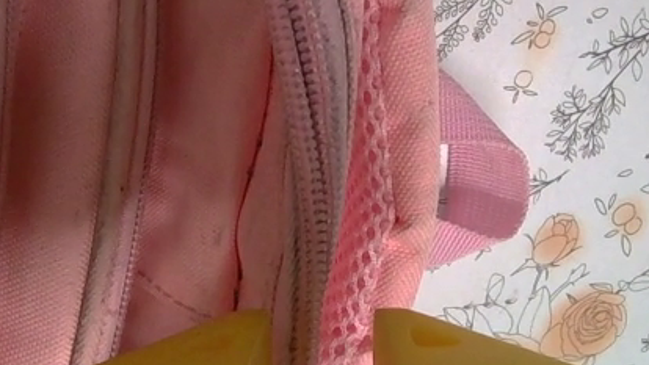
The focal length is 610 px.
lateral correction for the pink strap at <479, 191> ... right
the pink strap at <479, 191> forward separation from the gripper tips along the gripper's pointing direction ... 8.0 cm
